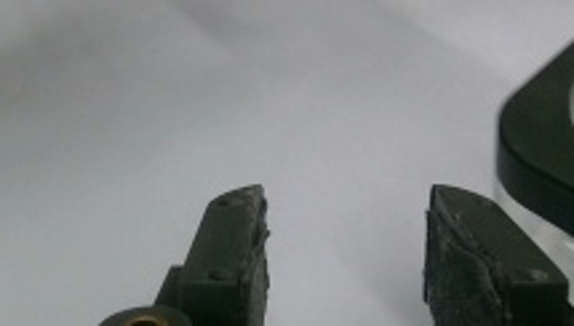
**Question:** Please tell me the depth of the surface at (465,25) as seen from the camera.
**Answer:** Around 29.2 cm.

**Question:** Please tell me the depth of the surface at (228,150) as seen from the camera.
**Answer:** Around 26.7 cm.

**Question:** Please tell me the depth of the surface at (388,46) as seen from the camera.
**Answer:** Around 29.3 cm.

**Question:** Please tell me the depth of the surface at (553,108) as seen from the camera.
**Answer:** Around 13.1 cm.

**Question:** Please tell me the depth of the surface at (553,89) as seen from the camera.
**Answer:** Around 13.5 cm.

